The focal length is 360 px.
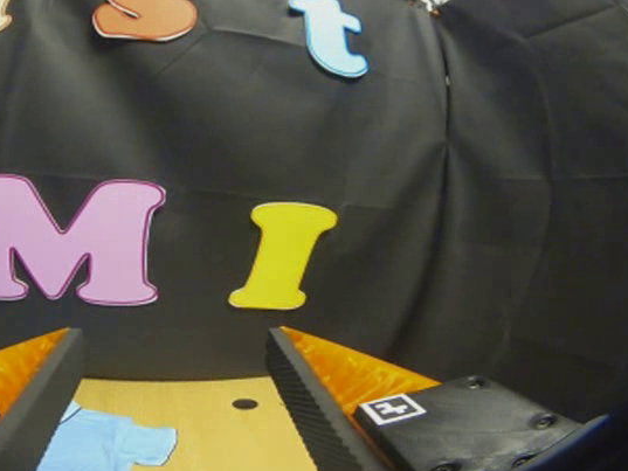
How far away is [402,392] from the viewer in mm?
100

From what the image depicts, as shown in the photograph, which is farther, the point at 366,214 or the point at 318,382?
the point at 366,214

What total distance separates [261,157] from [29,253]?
0.470 meters

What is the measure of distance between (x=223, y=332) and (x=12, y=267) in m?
0.473

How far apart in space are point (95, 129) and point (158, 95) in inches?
5.00

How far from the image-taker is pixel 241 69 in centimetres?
56.0

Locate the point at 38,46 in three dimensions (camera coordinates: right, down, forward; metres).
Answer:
(-0.427, -0.370, 0.371)

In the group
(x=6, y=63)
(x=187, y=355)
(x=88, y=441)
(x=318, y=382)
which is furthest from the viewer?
(x=187, y=355)

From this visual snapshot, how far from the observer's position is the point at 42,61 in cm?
38.5

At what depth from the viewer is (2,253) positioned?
0.442 meters

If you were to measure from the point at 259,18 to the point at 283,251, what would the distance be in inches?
20.79

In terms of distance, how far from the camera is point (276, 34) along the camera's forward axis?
57.6 centimetres

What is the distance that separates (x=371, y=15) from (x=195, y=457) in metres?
1.136

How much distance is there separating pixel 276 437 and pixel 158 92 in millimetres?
829

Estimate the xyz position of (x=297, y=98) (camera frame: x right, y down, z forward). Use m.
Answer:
(-0.015, -0.288, 0.628)

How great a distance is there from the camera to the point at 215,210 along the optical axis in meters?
0.627

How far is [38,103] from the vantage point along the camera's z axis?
1.332 ft

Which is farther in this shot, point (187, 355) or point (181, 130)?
point (187, 355)

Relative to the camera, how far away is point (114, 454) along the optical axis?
18.43 inches

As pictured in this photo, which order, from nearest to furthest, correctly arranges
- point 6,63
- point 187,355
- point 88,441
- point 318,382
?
point 318,382, point 6,63, point 88,441, point 187,355

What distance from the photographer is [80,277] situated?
544mm

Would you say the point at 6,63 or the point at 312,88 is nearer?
the point at 6,63

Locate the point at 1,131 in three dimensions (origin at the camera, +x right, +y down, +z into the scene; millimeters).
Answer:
(-499, -196, 388)
